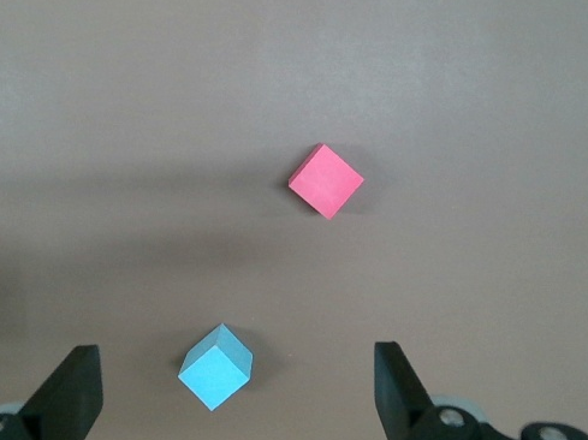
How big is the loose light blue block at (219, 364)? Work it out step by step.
True span ≈ 8.1 cm
Edges: (192, 392), (242, 342)
Apparent span = √((242 − 192)² + (392 − 342)²) = 71 px
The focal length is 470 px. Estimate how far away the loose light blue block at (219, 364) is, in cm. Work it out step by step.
Distance = focal length × true span / apparent span = 470 × 8.1 / 71 = 53.6 cm
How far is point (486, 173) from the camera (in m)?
0.553
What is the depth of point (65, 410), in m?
0.122
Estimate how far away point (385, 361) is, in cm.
13.6
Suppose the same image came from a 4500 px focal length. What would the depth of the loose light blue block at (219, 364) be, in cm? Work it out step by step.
Distance = focal length × true span / apparent span = 4500 × 8.1 / 71 = 513.4 cm
